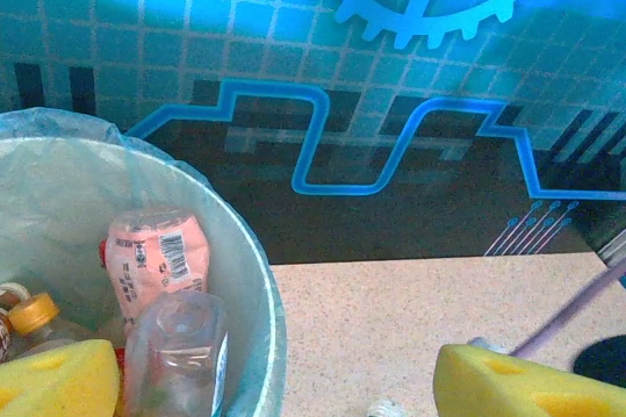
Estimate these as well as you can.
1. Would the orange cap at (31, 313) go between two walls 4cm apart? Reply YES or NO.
YES
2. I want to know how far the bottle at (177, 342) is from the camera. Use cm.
~22.6cm
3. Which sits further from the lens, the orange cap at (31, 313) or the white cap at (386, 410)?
the white cap
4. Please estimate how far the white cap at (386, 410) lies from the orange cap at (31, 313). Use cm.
~38.5cm
